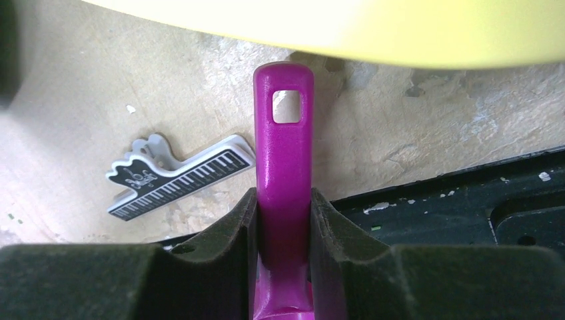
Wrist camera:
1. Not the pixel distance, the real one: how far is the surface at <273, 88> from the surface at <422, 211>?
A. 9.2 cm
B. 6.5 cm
A. 9.2 cm
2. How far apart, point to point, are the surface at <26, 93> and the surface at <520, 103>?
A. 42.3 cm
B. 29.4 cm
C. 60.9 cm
B. 29.4 cm
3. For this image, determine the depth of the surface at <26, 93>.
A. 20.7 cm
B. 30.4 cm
A. 20.7 cm
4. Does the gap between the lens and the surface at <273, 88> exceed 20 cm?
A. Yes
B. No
B. No
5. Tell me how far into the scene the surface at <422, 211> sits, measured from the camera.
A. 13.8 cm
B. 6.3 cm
A. 13.8 cm
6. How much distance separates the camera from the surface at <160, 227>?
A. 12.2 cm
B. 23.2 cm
B. 23.2 cm
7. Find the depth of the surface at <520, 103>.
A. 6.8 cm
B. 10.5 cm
B. 10.5 cm
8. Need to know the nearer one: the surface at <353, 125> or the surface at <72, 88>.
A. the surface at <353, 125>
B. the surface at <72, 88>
A. the surface at <353, 125>
